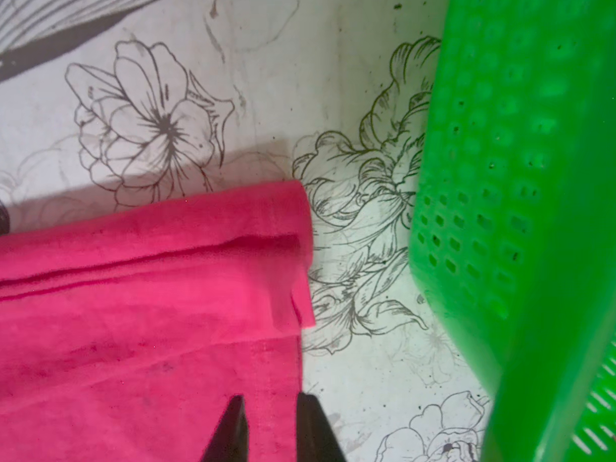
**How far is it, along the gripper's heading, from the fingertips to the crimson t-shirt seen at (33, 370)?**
Around 28 mm

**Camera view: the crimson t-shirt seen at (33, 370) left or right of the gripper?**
Left

